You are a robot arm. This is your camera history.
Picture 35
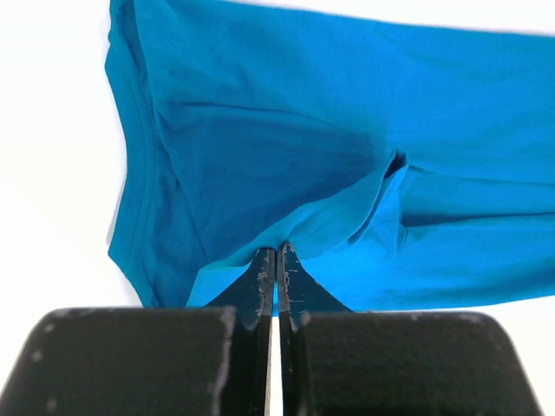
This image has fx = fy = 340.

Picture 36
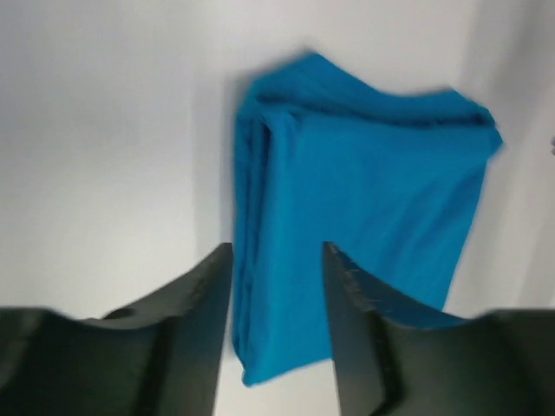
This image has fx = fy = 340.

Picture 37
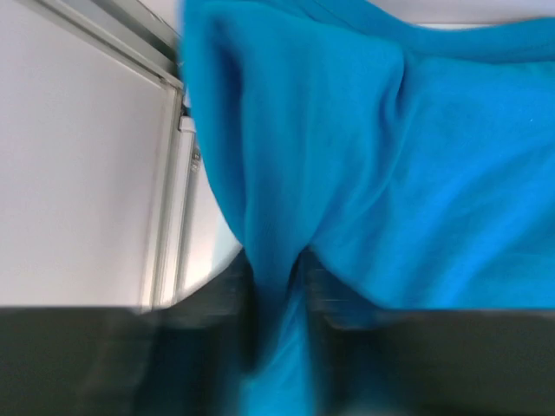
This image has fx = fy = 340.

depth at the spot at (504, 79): 6.3 in.
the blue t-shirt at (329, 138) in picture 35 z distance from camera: 10.3 in.
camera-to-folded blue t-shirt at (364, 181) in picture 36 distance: 9.1 in.
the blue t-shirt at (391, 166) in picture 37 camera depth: 6.6 in.
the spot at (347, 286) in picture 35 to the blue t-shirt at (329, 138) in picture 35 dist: 4.9 in.
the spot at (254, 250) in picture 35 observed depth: 6.0 in.
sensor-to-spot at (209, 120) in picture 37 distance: 5.6 in.
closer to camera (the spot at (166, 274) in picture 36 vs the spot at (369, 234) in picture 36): The spot at (166, 274) in picture 36.
